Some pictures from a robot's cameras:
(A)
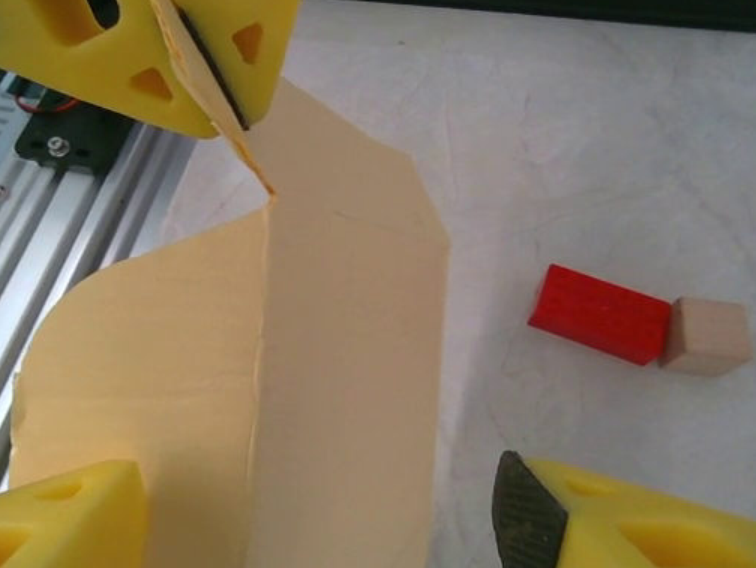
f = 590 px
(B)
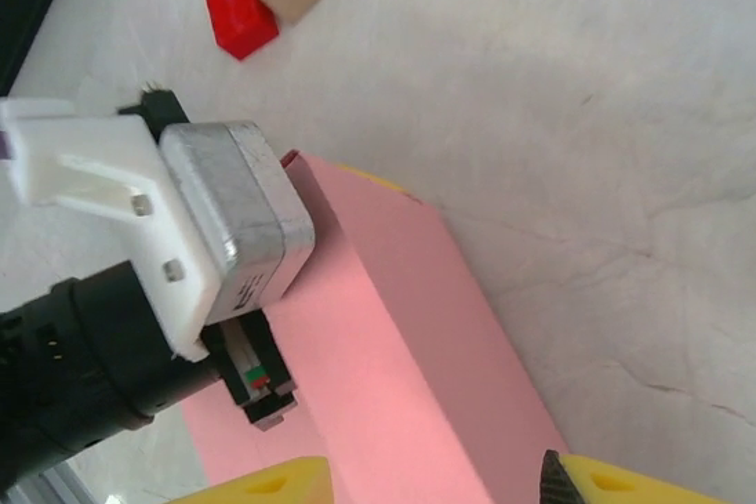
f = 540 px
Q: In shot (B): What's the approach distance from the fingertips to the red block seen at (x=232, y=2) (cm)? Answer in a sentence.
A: The forward distance from the fingertips along the approach axis to the red block seen at (x=232, y=2) is 28.1 cm.
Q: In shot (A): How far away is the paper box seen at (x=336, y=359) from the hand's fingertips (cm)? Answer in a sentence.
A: The gap from the gripper tips to the paper box seen at (x=336, y=359) is around 3.6 cm.
